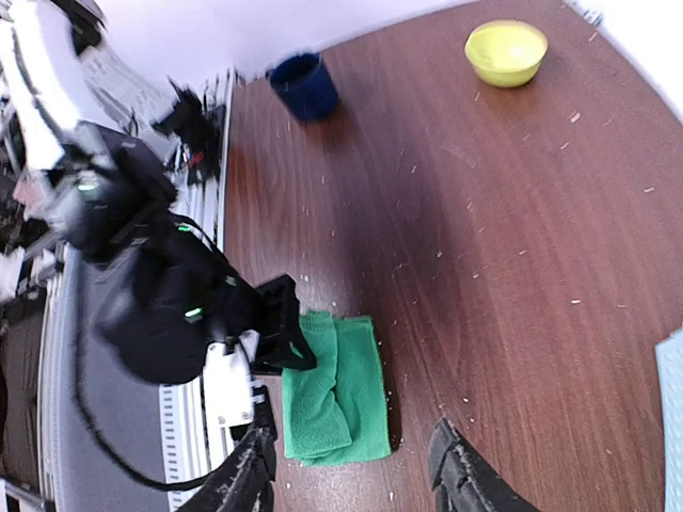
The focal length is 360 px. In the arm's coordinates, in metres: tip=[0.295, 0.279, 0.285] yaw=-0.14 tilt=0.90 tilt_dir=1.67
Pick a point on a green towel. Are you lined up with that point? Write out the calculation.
Green towel: pixel (333, 402)
Going straight down, the gripper lands at: (433, 423)
Gap right in the picture ≈ -0.091 m
Gap up in the picture ≈ 0.025 m
Picture right, in the arm's axes = (cos(yaw), sin(yaw)) = (cos(-0.14), sin(-0.14)) = (0.990, -0.140)
Picture up, in the arm's axes = (-sin(yaw), cos(yaw)) = (0.140, 0.990)
Move = gap right × picture right + gap up × picture up = -0.091 × (0.990, -0.140) + 0.025 × (0.140, 0.990) = (-0.087, 0.037) m
New position = tip + move = (0.295, 0.279) + (-0.087, 0.037) = (0.208, 0.316) m
Length of the move = √((-0.087)² + 0.037²) = 0.095 m
Lined up (within 0.02 m)? 0.095 ≥ 0.02, so no
